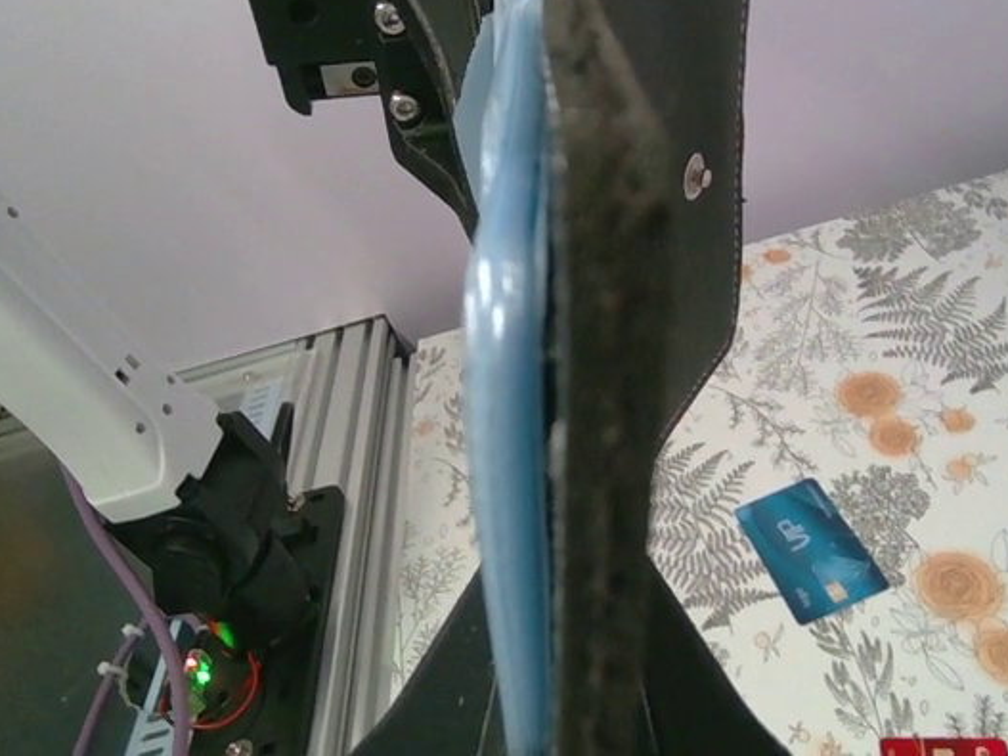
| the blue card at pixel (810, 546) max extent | 8 centimetres |
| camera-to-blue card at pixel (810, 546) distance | 47 centimetres |
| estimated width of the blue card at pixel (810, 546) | 5 centimetres |
